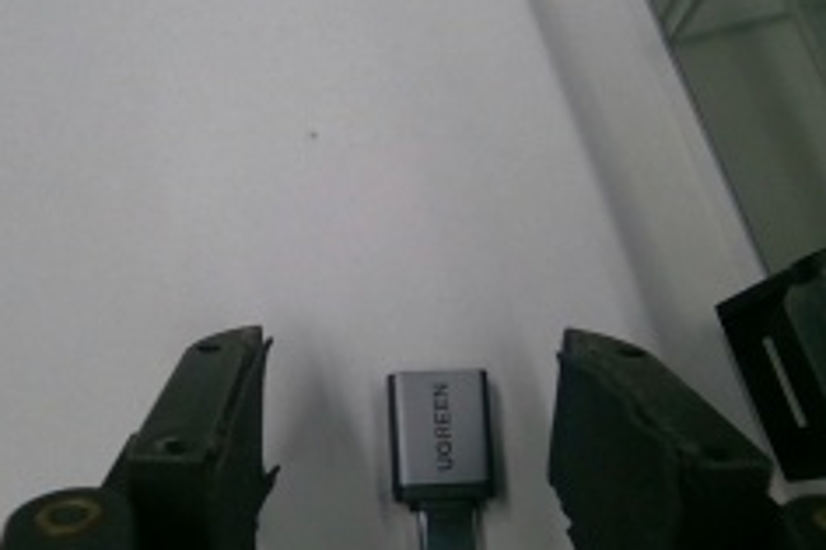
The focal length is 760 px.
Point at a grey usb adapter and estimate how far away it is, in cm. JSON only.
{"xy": [435, 397], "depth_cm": 10.8}
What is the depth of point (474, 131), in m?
0.126
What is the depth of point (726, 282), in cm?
11.8
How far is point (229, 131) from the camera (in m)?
0.127
